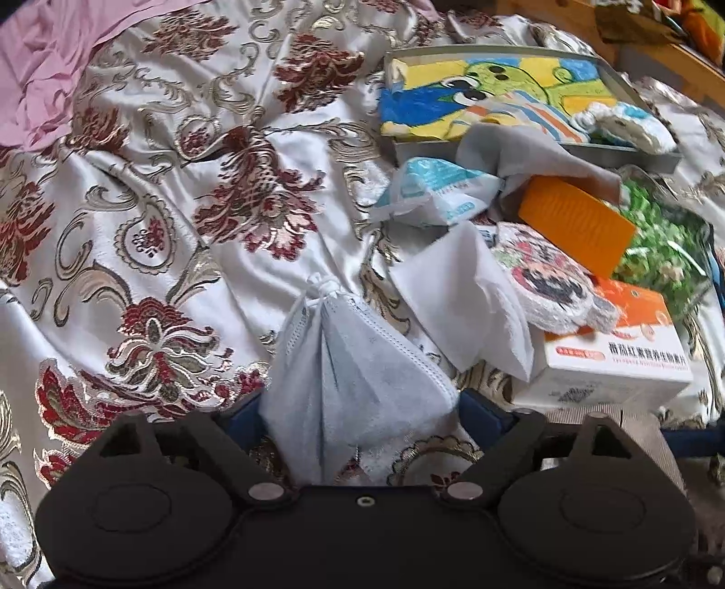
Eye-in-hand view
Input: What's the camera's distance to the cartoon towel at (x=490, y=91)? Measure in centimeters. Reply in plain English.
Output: The cartoon towel at (x=490, y=91) has a depth from the camera of 36 centimeters.
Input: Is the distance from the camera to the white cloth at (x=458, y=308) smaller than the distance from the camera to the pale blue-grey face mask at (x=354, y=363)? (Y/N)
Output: N
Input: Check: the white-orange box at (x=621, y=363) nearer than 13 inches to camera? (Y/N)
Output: Y
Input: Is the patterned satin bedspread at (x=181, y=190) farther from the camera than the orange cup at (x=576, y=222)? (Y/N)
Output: Y
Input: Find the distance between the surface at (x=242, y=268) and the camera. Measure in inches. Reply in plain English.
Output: The distance between the lens and the surface at (x=242, y=268) is 8 inches.
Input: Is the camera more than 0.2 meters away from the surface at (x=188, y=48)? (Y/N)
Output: Y
